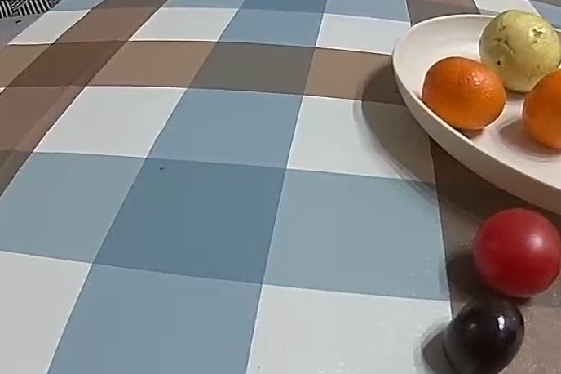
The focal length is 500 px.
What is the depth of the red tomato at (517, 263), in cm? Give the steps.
Physical size ~ 3.1 cm
Opposite edges: (517, 208), (517, 297)
Size in pixels = 297 - 208 = 89 px
Distance = focal length * physical size / size in pixels = 500 * 3.1 / 89 = 17.4 cm
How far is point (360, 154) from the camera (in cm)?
22.9
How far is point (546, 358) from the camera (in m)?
0.16
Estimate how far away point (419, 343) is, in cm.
16.1
